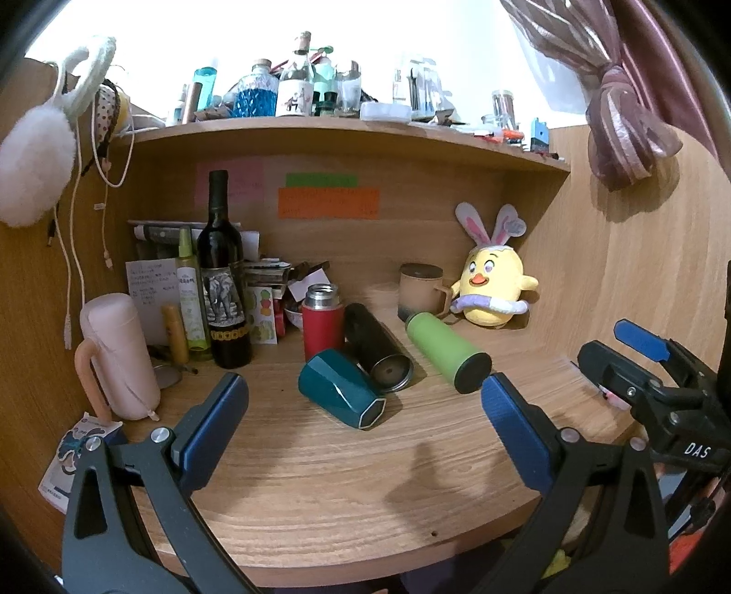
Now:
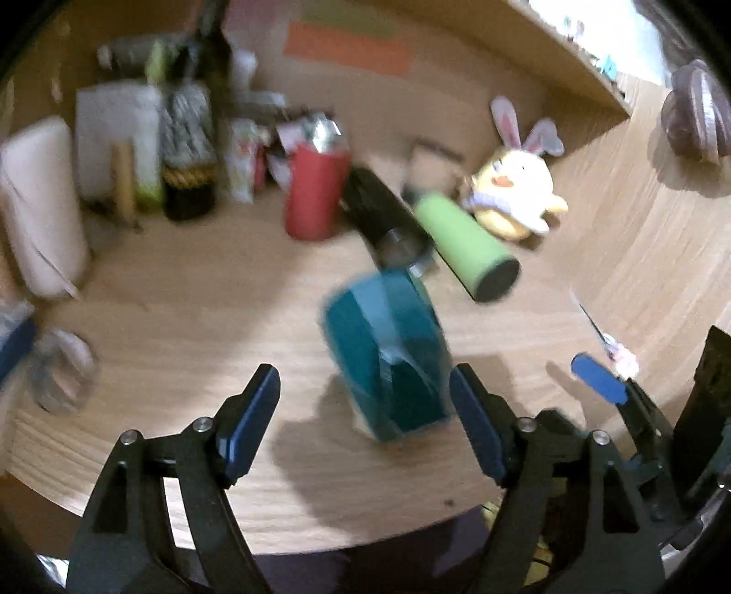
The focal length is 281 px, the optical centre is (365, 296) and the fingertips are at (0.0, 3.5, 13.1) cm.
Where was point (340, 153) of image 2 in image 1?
[334, 305]
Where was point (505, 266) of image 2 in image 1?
[473, 360]
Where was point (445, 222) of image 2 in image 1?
[429, 335]
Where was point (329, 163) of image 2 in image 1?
[328, 315]
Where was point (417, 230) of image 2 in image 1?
[398, 353]
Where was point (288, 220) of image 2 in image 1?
[307, 360]
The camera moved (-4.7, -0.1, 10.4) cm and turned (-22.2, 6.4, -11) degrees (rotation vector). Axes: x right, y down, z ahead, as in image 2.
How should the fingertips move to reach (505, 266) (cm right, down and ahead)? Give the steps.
Same point in image 1: (473, 360)
Lens distortion: too large to triangulate
Estimated depth ≈ 27.1 cm
Right of the camera ≈ 14.9 cm
Down from the camera ≈ -3.3 cm
Offset = (right, down, depth) - fingertips = (14.9, -3.3, 27.1) - (0.0, 3.5, 13.1) = (14.9, -6.8, 14.0) cm
Between the fingers? no
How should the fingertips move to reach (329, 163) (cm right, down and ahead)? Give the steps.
Same point in image 1: (328, 315)
Lens distortion: too large to triangulate
Estimated depth ≈ 24.2 cm
Right of the camera ≈ -3.4 cm
Down from the camera ≈ -12.5 cm
Offset = (right, down, depth) - fingertips = (-3.4, -12.5, 24.2) - (0.0, 3.5, 13.1) = (-3.4, -16.0, 11.1) cm
Between the fingers? no
